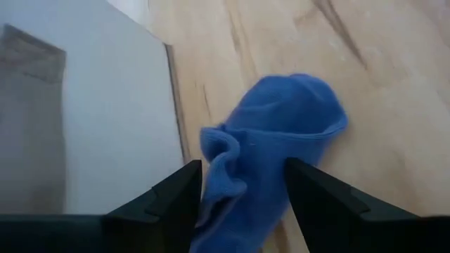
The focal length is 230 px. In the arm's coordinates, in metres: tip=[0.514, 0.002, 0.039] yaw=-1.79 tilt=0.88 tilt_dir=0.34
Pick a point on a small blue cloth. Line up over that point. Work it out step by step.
Small blue cloth: pixel (282, 140)
Going straight down, the gripper lands at: (247, 168)
Offset right in the image ≈ 0.018 m
Offset up in the image ≈ 0.011 m
Image right, in the arm's axes = (cos(yaw), sin(yaw)) = (cos(-1.79), sin(-1.79)) = (-0.217, -0.976)
Image up, in the arm's axes = (-sin(yaw), cos(yaw)) = (0.976, -0.217)
Move = offset right · image right + offset up · image up = 0.018 · (-0.217, -0.976) + 0.011 · (0.976, -0.217) = (0.007, -0.020) m
Goal = tip + move = (0.514, 0.002) + (0.007, -0.020) = (0.521, -0.018) m
Length of the move = √(0.007² + (-0.020)²) = 0.021 m
Lined up to begin with (within 0.02 m)? 0.021 ≥ 0.02, so no
